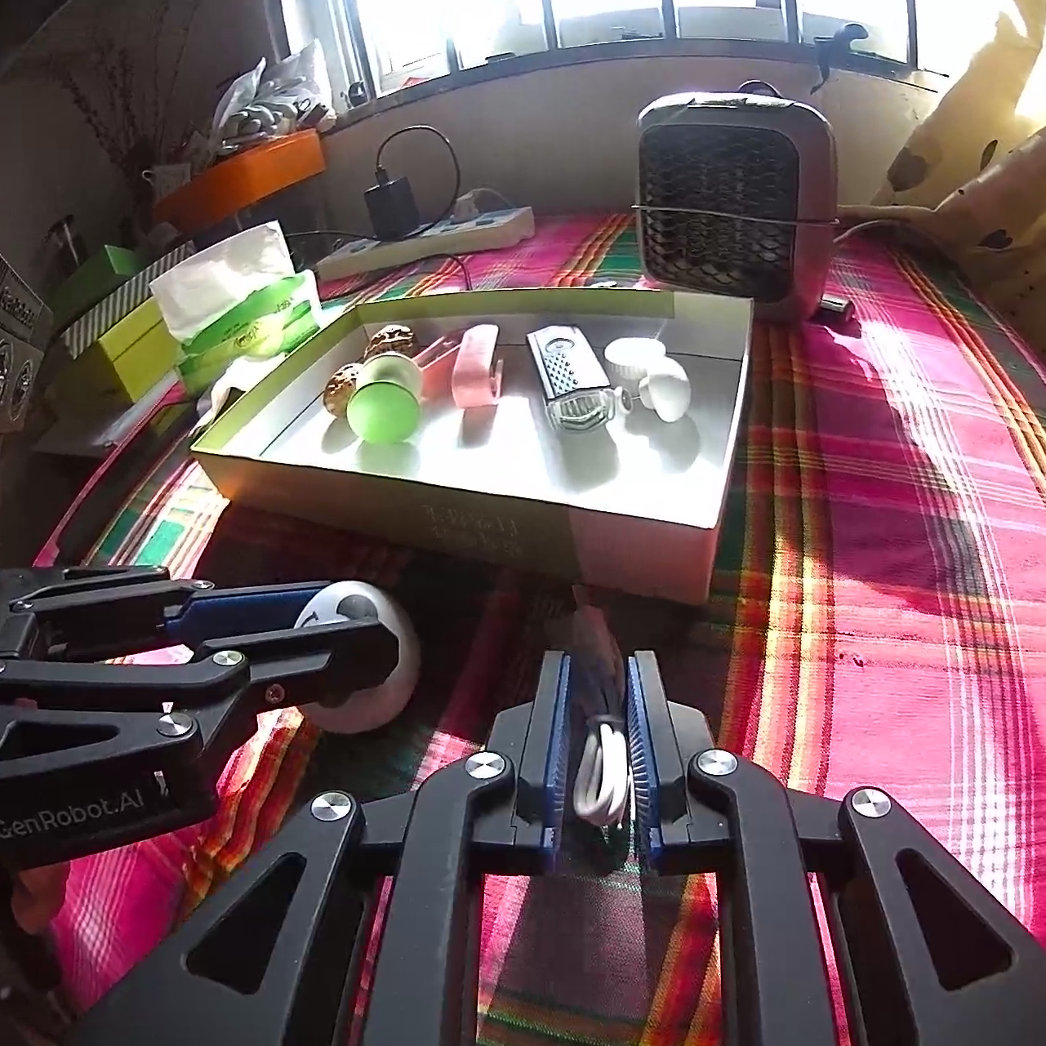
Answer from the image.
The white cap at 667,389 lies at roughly 18.7 centimetres from the camera.
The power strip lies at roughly 40.4 centimetres from the camera.
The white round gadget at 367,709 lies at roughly 12.1 centimetres from the camera.
